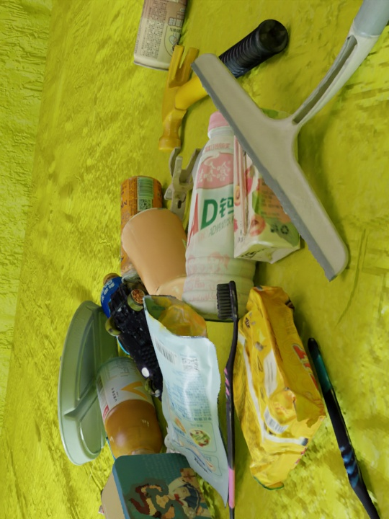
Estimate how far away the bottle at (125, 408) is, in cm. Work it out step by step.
Edges: (115, 356), (140, 454)
True size: about 12.7 cm
Size in the image = sqrt((140 - 115)^2 + (454 - 356)^2) = 101 px
Focal length: about 660 px
Distance = focal length * true size / size in the image = 660 * 12.7 / 101 = 83.0 cm
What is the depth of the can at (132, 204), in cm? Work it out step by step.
Edges: (136, 175), (136, 279)
True size: about 14.1 cm
Size in the image = 279 - 175 = 104 px
Distance = focal length * true size / size in the image = 660 * 14.1 / 104 = 89.5 cm
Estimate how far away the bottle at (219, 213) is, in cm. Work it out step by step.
Edges: (224, 118), (207, 319)
True size: about 18.9 cm
Size in the image = sqrt((224 - 207)^2 + (319 - 118)^2) = 202 px
Distance = focal length * true size / size in the image = 660 * 18.9 / 202 = 61.8 cm
